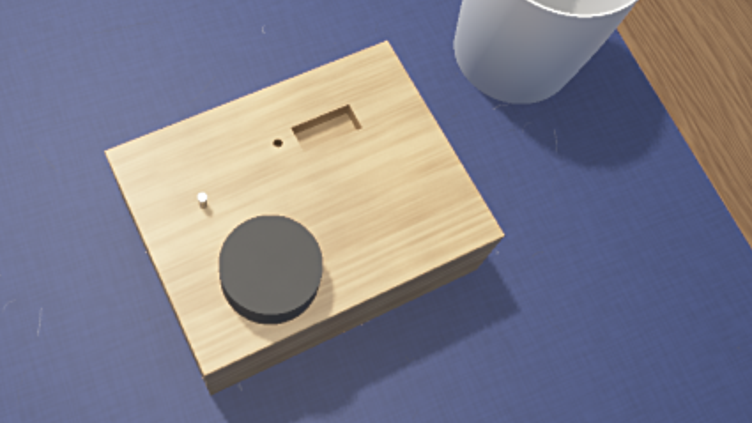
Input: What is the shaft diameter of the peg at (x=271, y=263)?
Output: 5.3 centimetres
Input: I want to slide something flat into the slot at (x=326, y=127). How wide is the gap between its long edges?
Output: 1.7 centimetres
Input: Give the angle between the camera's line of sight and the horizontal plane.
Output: 66°
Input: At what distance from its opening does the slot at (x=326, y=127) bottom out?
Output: 1.1 centimetres
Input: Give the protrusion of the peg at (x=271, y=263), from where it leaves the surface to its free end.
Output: 2.1 centimetres
